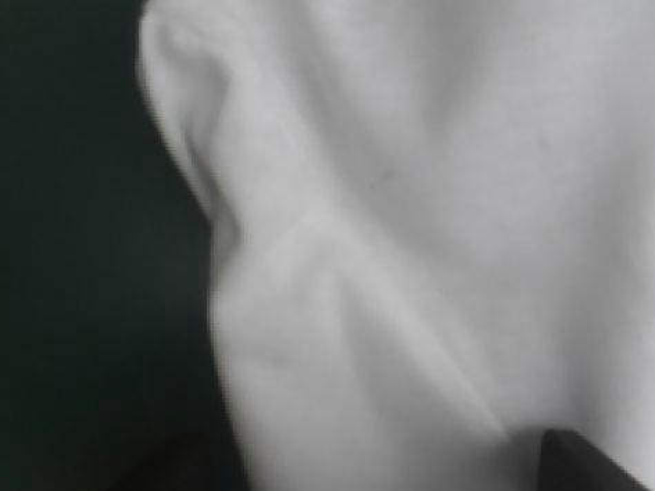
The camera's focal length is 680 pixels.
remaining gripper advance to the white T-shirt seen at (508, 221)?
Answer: 1.6 centimeters.
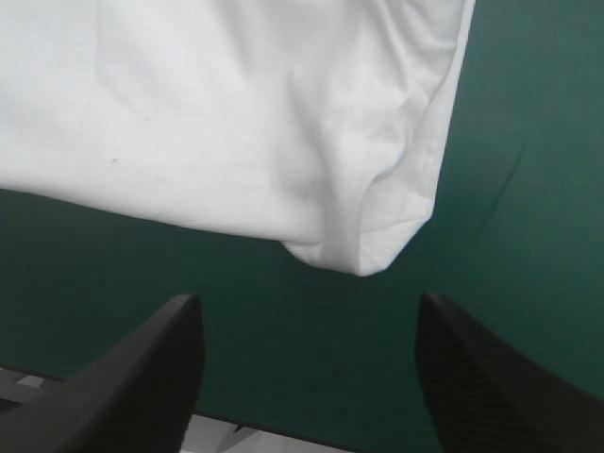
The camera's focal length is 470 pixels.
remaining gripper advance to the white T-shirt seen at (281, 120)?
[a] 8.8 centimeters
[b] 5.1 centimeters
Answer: a
